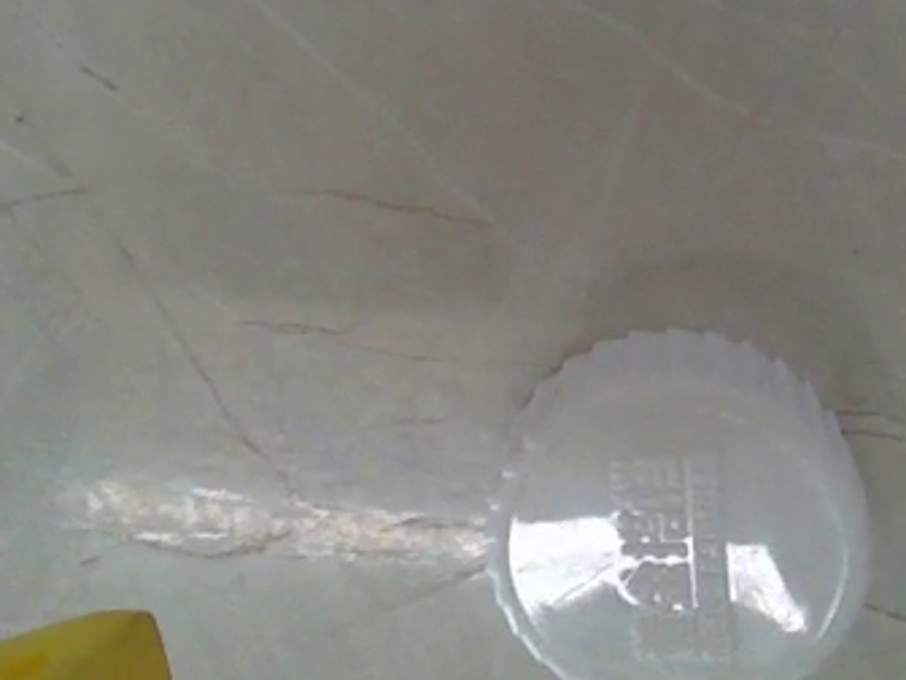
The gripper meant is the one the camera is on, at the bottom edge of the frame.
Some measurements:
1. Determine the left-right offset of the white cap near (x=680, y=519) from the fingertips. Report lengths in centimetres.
1.3 cm right.
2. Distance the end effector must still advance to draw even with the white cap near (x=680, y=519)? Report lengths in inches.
0.8 in.
